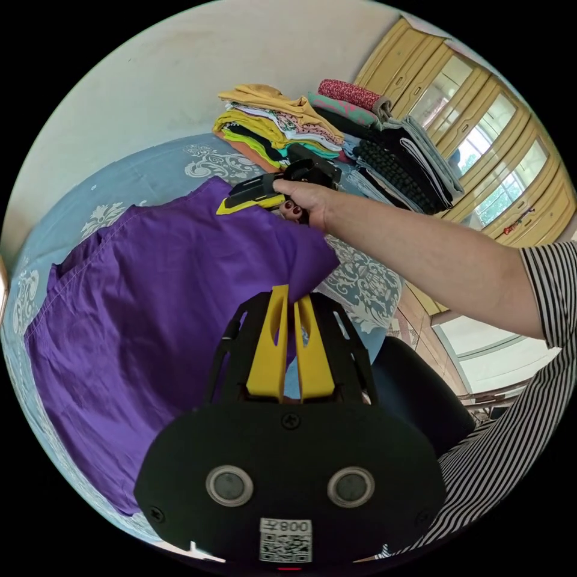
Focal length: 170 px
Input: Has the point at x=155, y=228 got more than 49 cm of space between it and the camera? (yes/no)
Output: no
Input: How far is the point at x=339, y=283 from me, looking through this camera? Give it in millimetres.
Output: 315 mm
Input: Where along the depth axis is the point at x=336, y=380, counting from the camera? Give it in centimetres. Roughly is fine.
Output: 6 cm
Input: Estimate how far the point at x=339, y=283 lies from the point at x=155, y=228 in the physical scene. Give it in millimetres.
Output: 346 mm
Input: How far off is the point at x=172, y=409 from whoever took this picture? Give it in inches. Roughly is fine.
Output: 5 in
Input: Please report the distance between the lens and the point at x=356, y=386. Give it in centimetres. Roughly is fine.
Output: 6 cm
